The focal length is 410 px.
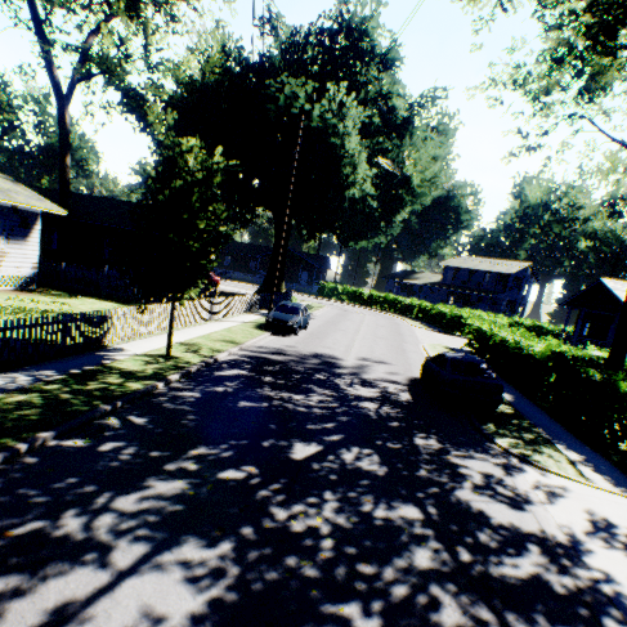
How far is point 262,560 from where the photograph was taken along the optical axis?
16.6 ft

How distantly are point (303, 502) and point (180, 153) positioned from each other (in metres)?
10.8

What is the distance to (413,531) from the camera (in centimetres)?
642

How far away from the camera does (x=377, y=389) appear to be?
1490 centimetres

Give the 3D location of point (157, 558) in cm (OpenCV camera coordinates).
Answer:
(-193, 304, 471)

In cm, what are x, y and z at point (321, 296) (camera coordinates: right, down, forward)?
(96, -212, 6183)

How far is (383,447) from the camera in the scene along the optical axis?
31.4ft

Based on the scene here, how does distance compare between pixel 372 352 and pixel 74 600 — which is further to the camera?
pixel 372 352

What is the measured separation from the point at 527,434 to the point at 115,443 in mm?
11431

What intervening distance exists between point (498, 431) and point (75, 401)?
1139cm

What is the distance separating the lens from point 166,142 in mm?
12649

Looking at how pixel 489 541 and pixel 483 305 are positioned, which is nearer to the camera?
pixel 489 541

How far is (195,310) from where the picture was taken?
20569 mm

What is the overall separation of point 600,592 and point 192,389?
30.7ft

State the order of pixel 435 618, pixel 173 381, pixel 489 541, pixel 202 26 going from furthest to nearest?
pixel 202 26 → pixel 173 381 → pixel 489 541 → pixel 435 618

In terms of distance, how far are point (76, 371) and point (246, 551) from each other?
778cm

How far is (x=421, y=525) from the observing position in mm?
6610

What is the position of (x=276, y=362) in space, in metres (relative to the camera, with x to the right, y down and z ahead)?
(-1.52, 2.02, 16.14)

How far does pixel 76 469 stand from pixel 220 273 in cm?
5906

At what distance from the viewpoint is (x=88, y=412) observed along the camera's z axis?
8142 millimetres

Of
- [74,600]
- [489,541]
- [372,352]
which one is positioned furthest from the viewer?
[372,352]

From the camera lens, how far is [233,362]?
49.0 ft

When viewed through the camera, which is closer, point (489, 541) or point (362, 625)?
point (362, 625)
